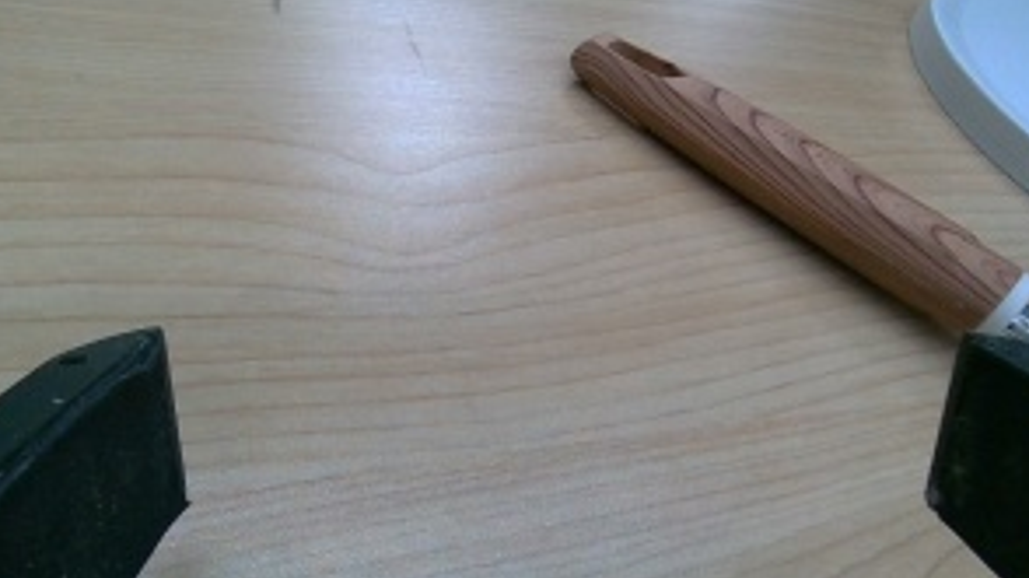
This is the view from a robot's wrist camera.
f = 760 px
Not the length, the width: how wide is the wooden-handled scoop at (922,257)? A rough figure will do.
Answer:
about 2 cm
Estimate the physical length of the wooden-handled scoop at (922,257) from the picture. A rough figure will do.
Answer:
about 12 cm
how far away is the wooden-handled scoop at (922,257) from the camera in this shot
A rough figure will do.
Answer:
about 17 cm
